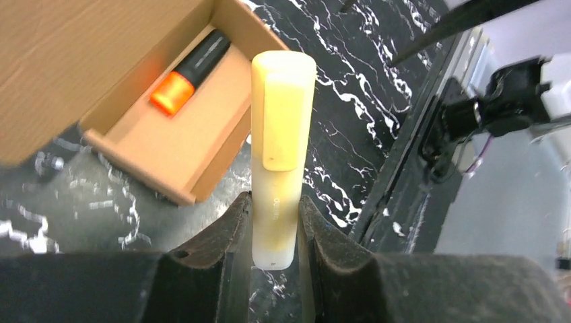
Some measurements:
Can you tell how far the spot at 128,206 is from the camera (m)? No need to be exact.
Approximately 0.25 meters.

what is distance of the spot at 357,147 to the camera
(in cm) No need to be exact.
The spot at 357,147 sits about 40 centimeters away.

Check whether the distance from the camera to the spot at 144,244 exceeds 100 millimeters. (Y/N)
Y.

